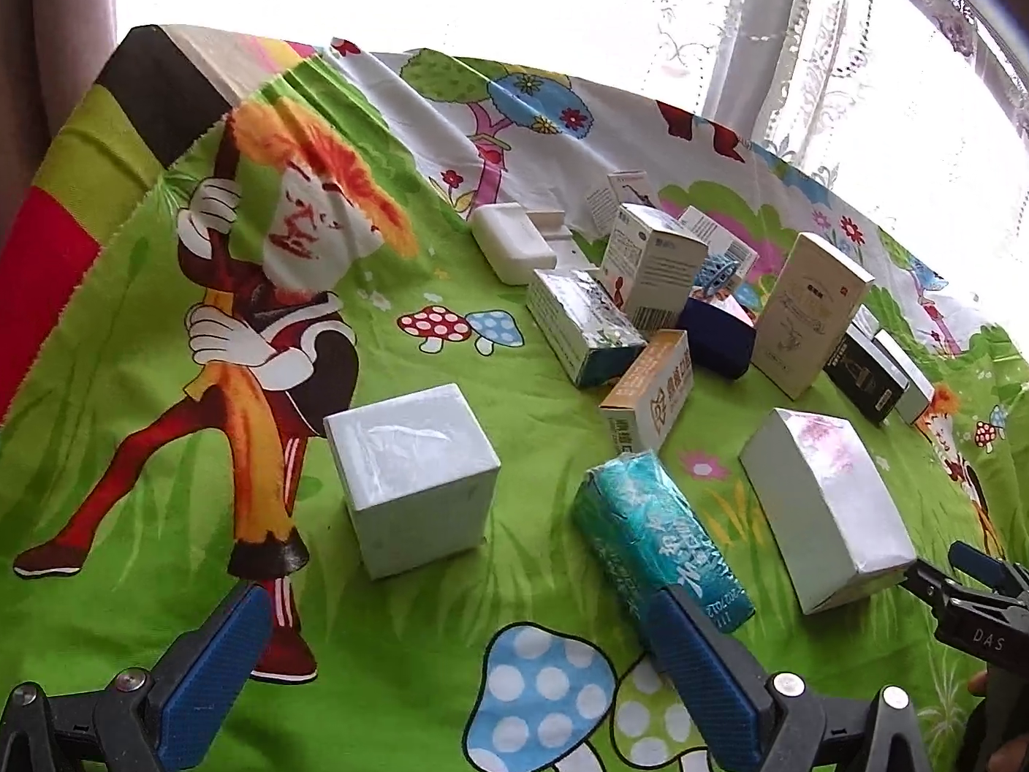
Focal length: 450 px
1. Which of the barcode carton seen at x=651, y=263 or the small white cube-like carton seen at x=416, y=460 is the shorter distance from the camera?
The small white cube-like carton, I think.
